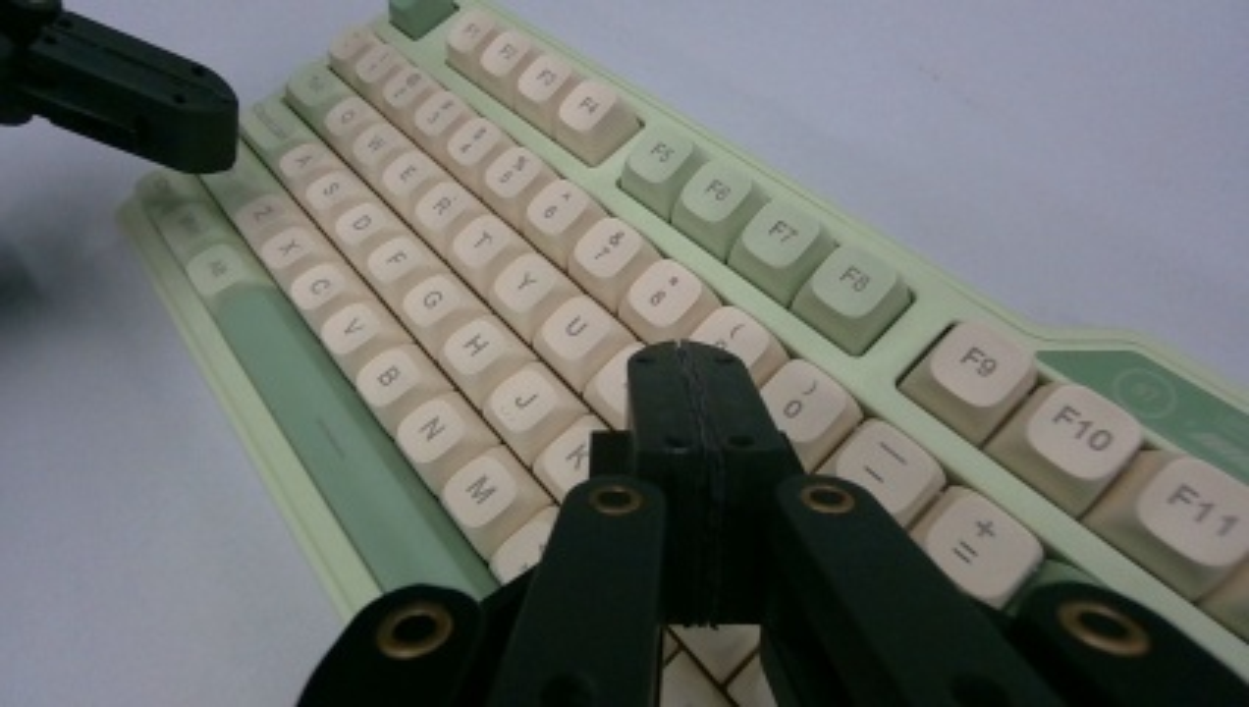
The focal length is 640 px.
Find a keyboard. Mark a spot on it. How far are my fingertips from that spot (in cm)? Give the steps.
Where the fingertips would meet: at (674, 390), depth ≈ 11.2 cm
Keyboard: at (475, 225), depth ≈ 16.5 cm
Forward = object depth - fingertip depth = 16.5 - 11.2 = 5.3 cm
Right of the fingertips ≈ -4.7 cm
Down from the fingertips ≈ -3.9 cm
Straight-line distance = sqrt(forward^2 + right^2 + down^2) = sqrt(5.3^2 + (-4.7)^2 + (-3.9)^2) = 8.1 cm
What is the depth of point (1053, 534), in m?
0.109
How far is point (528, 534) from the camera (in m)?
0.124
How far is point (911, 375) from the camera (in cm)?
12.6
